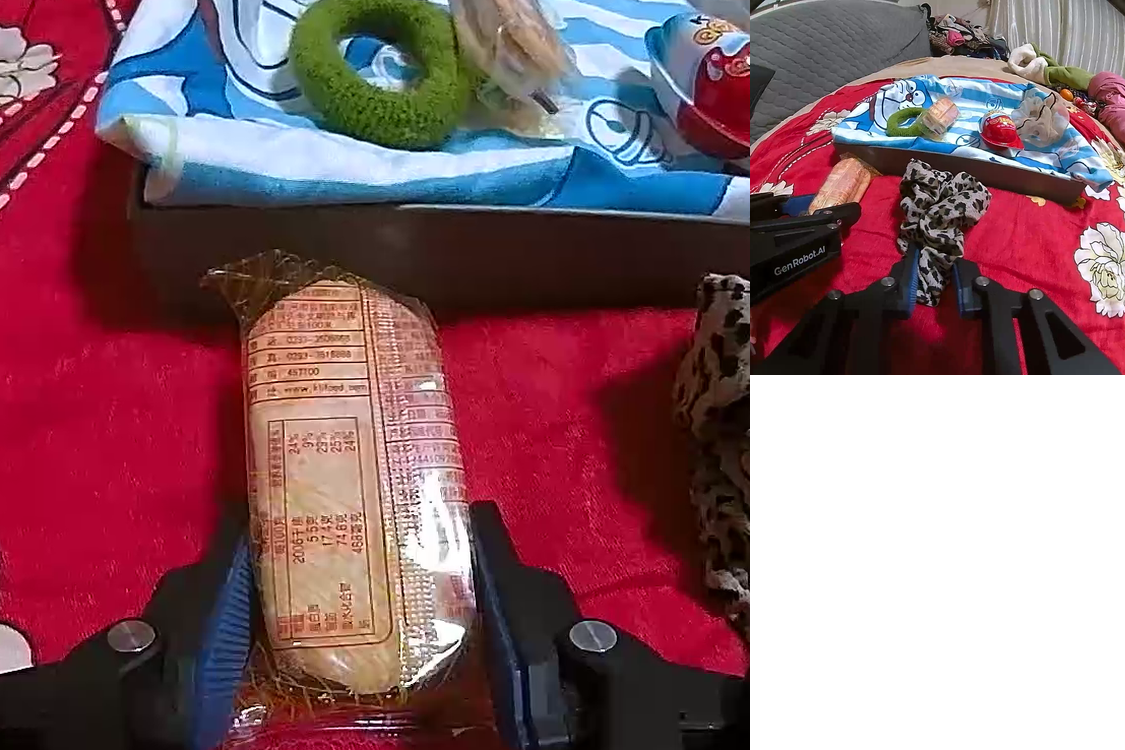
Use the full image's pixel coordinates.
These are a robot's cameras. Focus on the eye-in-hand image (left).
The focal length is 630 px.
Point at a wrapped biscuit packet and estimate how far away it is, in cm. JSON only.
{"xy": [349, 471], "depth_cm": 10.6}
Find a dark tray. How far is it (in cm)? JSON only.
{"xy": [482, 258], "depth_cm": 14.4}
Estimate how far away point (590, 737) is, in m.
0.063
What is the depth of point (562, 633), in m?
0.079
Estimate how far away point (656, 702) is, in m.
0.062
